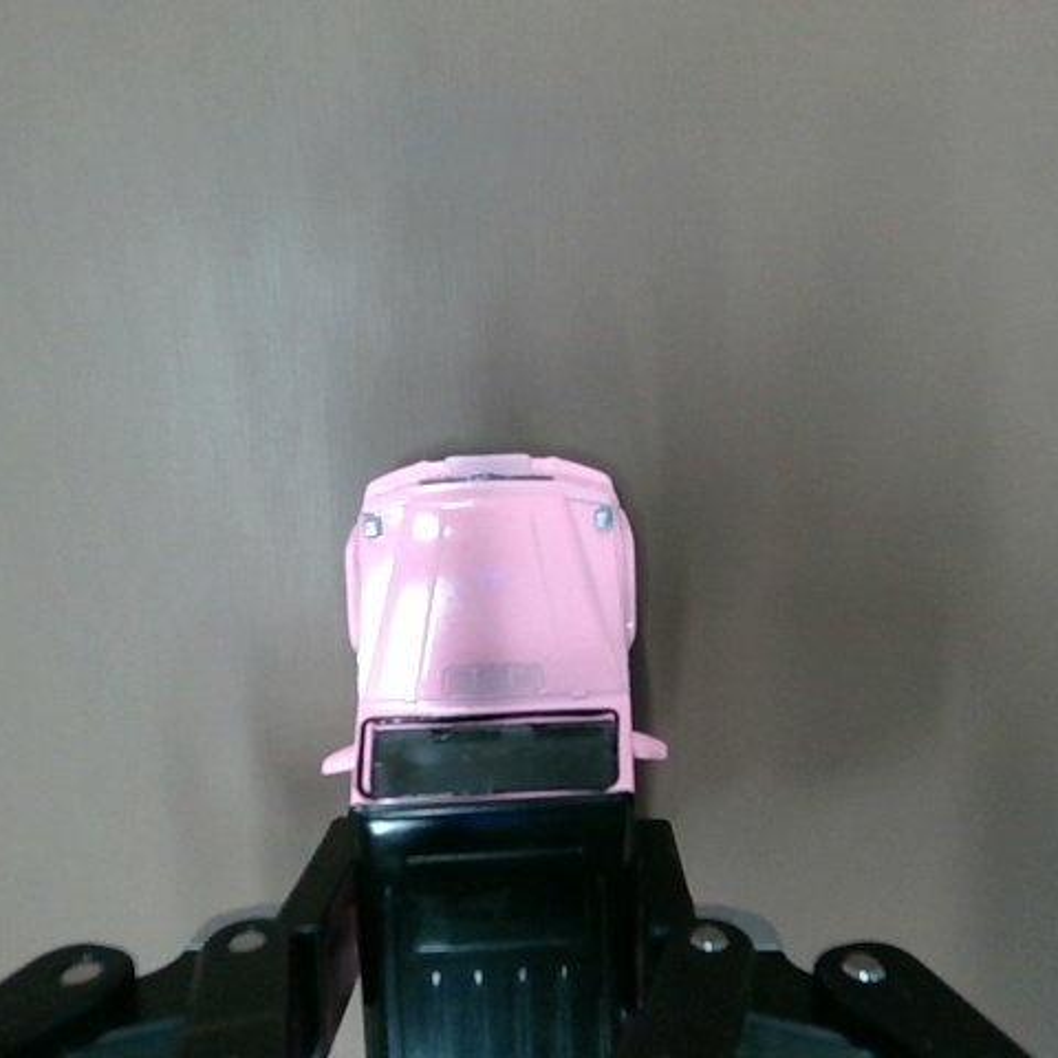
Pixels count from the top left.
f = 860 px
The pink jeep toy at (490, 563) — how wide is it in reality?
0.048 m.

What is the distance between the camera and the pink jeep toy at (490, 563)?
0.141 m.

